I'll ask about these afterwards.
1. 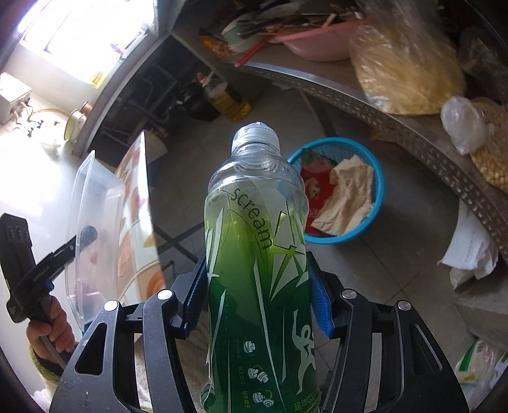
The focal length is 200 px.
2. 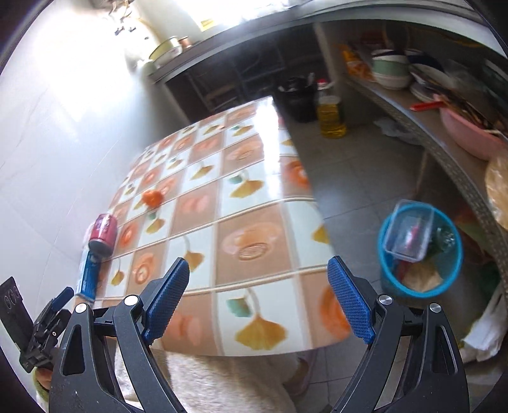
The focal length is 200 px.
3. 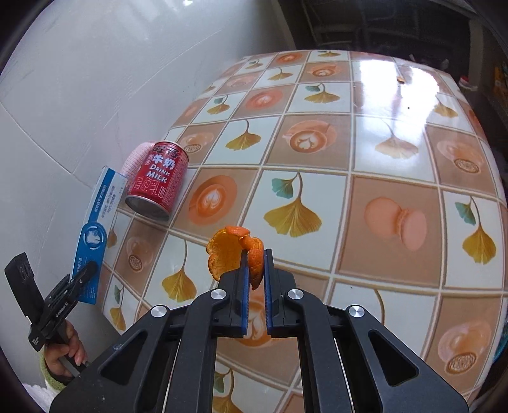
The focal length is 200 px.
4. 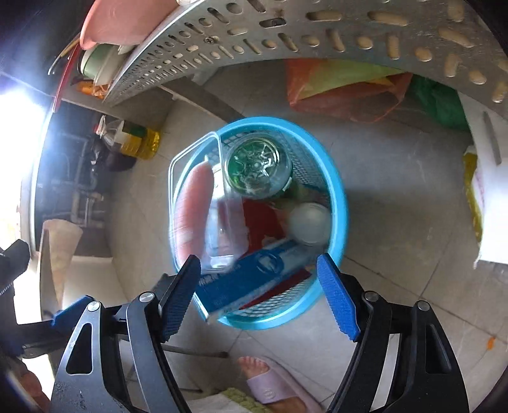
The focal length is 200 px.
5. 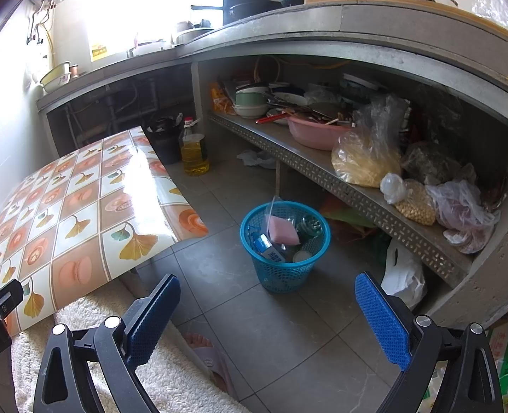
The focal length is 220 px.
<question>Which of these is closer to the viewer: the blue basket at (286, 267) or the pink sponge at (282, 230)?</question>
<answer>the blue basket</answer>
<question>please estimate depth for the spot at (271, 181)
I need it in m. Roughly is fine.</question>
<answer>1.13m</answer>
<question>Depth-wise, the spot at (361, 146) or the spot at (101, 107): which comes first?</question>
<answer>the spot at (361, 146)</answer>
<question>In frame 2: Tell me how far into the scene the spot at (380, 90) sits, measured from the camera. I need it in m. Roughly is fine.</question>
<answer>0.51m</answer>
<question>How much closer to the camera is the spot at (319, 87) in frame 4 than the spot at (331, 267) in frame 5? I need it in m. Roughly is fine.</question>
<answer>0.45m</answer>
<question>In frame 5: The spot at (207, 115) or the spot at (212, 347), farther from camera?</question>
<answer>the spot at (207, 115)</answer>
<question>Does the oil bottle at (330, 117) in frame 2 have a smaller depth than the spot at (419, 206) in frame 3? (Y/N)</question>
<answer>N</answer>
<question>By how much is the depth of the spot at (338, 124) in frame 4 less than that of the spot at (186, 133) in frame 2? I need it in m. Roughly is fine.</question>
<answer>0.21m</answer>
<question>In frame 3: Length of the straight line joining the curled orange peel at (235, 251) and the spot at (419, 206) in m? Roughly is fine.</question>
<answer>0.15m</answer>
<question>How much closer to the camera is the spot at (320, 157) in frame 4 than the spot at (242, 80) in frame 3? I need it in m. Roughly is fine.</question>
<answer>0.19m</answer>
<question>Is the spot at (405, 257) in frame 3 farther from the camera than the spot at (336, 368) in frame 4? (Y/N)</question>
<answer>N</answer>
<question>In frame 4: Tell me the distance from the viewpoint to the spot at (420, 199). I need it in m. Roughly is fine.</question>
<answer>0.26m</answer>
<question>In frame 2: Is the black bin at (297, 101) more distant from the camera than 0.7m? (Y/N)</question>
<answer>Y</answer>
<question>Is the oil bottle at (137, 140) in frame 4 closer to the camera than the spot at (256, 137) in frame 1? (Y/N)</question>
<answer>N</answer>
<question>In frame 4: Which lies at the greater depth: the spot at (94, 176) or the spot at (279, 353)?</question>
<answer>the spot at (94, 176)</answer>
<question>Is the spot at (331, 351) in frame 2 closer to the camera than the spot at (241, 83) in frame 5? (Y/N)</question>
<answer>Y</answer>
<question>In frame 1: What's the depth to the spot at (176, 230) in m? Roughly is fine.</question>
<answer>1.01m</answer>
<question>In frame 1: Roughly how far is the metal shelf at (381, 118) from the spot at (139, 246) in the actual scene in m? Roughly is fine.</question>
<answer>0.40m</answer>
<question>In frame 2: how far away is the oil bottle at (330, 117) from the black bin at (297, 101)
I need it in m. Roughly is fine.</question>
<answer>0.25m</answer>
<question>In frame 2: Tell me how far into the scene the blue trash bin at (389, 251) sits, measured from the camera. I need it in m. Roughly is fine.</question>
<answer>0.37m</answer>
